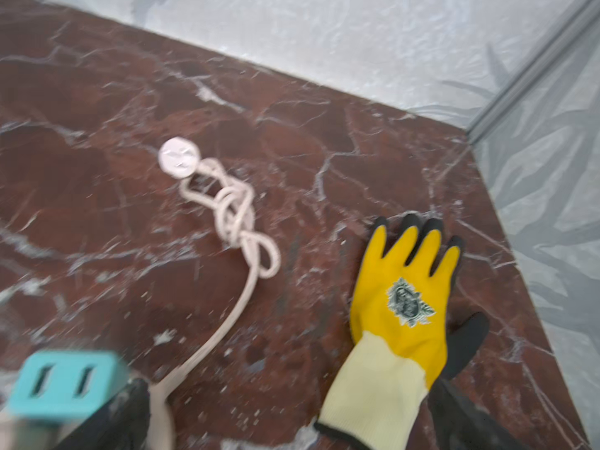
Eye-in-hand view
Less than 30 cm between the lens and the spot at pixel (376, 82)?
nope
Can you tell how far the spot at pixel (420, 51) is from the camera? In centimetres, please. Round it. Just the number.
47
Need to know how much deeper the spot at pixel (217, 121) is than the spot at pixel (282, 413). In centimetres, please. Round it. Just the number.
14
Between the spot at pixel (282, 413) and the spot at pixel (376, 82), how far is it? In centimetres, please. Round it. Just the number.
49
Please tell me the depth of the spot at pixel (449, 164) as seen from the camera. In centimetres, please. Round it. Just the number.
46
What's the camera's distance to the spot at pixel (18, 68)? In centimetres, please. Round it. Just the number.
31
